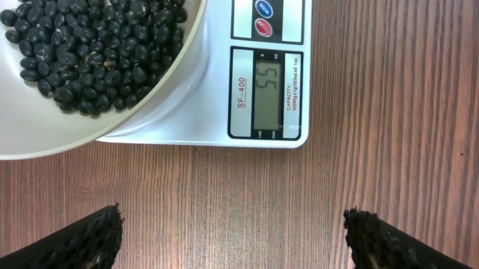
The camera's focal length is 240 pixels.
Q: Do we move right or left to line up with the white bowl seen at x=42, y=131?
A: left
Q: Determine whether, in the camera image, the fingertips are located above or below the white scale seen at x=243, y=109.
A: below
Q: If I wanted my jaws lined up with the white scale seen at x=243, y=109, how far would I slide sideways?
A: 0.003 metres to the right
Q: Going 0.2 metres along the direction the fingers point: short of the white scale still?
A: no
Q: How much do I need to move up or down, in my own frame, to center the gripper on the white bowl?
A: 0.016 metres up
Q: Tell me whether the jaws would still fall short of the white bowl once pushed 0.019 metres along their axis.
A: yes
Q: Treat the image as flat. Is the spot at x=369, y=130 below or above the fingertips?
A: above
